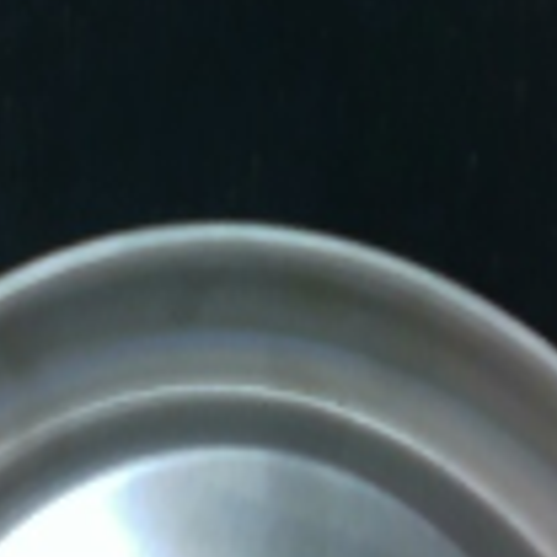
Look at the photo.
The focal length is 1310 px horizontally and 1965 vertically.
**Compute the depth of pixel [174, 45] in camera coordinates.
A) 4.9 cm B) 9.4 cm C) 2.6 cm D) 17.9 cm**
D

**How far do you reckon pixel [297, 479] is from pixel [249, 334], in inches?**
0.6 in

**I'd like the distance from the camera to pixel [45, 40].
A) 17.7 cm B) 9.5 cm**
A

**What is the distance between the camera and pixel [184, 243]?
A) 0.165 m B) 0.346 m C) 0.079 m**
A

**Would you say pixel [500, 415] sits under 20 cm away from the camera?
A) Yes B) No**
A

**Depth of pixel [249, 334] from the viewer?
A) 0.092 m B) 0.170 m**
B

